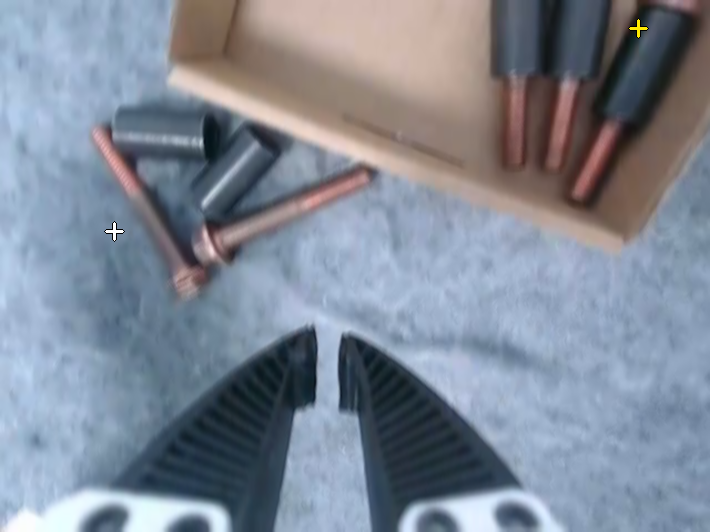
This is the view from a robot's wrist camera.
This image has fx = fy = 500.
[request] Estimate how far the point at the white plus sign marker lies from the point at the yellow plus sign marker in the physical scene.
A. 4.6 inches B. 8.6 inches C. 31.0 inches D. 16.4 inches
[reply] B.
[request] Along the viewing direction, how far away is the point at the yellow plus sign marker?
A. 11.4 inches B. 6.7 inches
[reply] B.
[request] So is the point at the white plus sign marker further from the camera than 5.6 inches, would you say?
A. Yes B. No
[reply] A.
